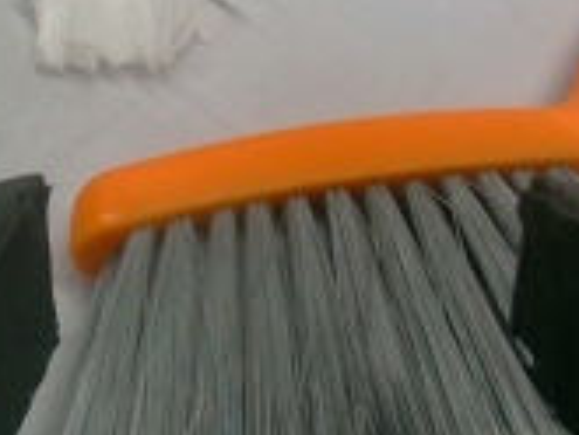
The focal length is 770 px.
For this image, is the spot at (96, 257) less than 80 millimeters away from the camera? No
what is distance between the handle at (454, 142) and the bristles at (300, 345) ~54 millimeters
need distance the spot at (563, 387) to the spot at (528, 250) ~17 millimeters
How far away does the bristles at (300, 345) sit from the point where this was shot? ~136 millimeters
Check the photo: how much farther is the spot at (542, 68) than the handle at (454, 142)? ~40 millimeters
